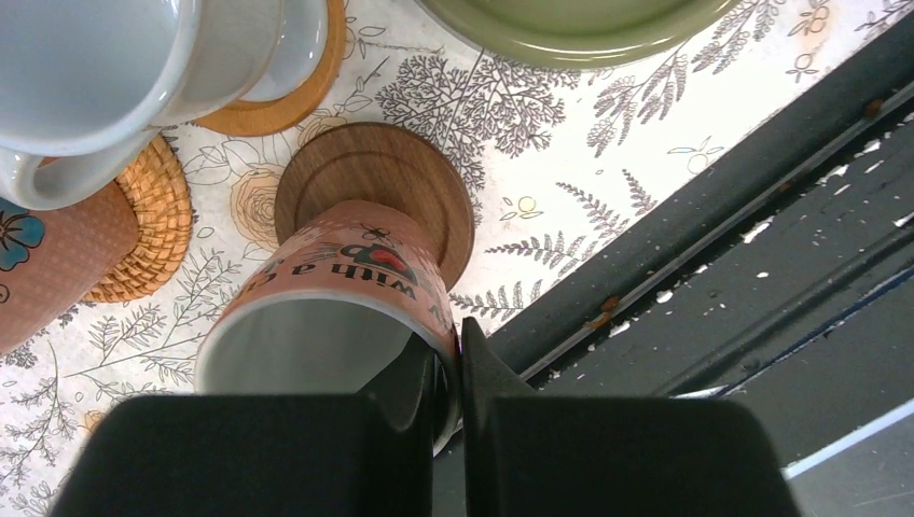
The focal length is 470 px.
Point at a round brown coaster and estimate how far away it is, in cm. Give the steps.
Location: (370, 162)
Edges: (286, 170), (472, 221)
Span in pixels = √((472 − 286)² + (221 − 170)²) = 193 px
Physical span ≈ 8.4 cm
Depth = focal length × physical span ÷ span in pixels = 470 × 8.4 ÷ 193 = 20.5 cm
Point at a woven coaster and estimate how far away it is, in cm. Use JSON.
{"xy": [150, 182], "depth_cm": 20.7}
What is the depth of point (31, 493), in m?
0.282
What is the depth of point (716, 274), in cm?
20.9
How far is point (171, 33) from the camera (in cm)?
9.8
